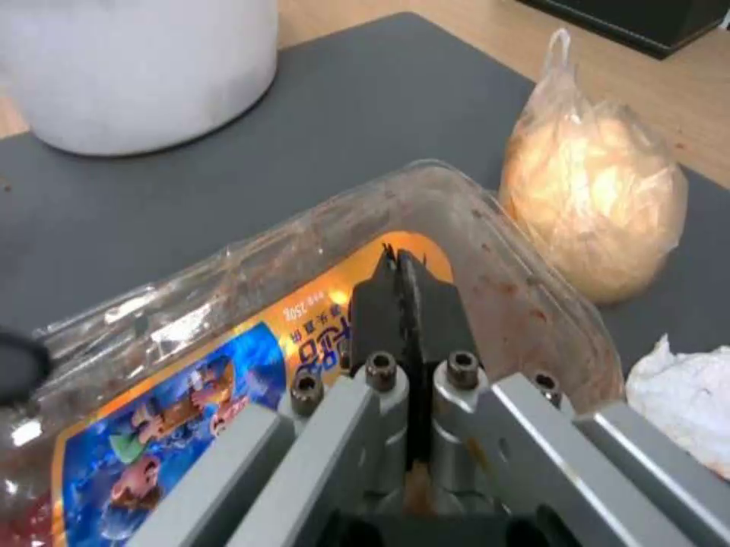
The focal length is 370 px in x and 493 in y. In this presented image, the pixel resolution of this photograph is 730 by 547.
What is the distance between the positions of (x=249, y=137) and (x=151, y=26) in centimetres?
7.4

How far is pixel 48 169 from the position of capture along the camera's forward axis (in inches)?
9.72

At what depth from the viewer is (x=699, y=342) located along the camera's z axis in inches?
6.23

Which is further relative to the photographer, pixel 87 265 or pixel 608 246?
pixel 87 265

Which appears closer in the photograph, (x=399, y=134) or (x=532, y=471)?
(x=532, y=471)

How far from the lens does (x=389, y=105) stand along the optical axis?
278 mm

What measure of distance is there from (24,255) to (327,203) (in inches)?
6.60

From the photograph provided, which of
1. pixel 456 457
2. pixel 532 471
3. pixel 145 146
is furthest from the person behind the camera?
pixel 145 146

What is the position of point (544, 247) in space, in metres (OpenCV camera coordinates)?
(0.078, -0.008, 0.161)

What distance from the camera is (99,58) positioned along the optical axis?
20.2 centimetres

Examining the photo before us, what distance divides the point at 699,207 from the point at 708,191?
16 millimetres

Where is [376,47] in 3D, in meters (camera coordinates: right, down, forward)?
(0.010, -0.150, 0.332)

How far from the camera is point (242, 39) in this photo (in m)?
0.247

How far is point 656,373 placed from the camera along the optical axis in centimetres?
14.5

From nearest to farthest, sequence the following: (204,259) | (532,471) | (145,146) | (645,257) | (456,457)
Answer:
(532,471)
(456,457)
(645,257)
(204,259)
(145,146)

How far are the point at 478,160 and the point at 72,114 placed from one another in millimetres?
250

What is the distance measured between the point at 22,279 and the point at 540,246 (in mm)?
259

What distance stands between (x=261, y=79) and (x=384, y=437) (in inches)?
9.84

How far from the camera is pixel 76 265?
0.198 m

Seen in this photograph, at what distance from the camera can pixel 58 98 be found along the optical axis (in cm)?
21.8

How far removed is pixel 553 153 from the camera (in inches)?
6.24

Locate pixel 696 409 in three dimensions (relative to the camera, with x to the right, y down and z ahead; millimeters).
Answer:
(123, 38, 136)

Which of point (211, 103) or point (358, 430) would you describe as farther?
point (211, 103)
